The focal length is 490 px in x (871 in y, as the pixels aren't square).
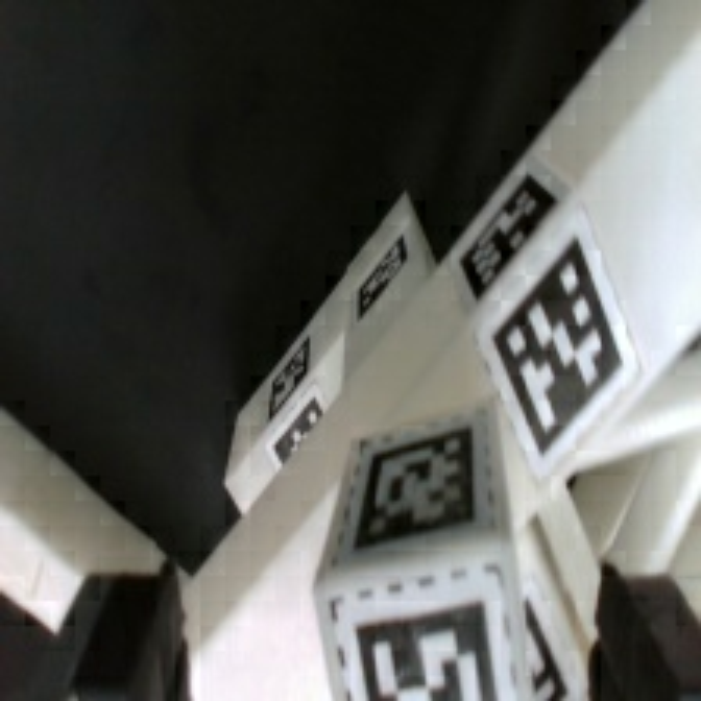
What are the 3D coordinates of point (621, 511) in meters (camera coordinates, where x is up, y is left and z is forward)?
(-0.035, -0.100, 0.186)

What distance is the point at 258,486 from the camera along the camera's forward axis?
194 mm

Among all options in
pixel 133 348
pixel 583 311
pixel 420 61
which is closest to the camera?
pixel 583 311

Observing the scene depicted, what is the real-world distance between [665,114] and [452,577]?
0.229 feet

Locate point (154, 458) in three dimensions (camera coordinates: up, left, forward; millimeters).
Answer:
(-29, 89, 221)

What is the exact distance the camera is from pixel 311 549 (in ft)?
0.398

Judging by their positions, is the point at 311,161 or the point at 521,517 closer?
the point at 521,517

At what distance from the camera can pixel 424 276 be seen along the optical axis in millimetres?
149

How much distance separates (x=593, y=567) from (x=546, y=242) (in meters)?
0.057

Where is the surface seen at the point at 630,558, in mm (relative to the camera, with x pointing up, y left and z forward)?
(-33, -75, 135)

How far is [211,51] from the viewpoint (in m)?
0.188

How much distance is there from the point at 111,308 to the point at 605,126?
0.614ft

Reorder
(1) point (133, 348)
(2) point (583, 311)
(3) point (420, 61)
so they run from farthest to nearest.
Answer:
(1) point (133, 348) → (3) point (420, 61) → (2) point (583, 311)

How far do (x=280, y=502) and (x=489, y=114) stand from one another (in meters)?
0.119

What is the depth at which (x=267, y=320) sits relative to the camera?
0.208m

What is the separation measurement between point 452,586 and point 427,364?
4.2 centimetres

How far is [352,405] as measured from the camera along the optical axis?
0.130m

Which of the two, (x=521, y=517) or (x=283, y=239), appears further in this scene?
(x=283, y=239)

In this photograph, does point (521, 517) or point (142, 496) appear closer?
point (521, 517)

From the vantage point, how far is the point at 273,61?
188 mm

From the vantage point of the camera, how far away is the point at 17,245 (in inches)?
8.00

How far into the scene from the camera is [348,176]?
0.197 metres

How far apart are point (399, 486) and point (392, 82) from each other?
0.400 feet
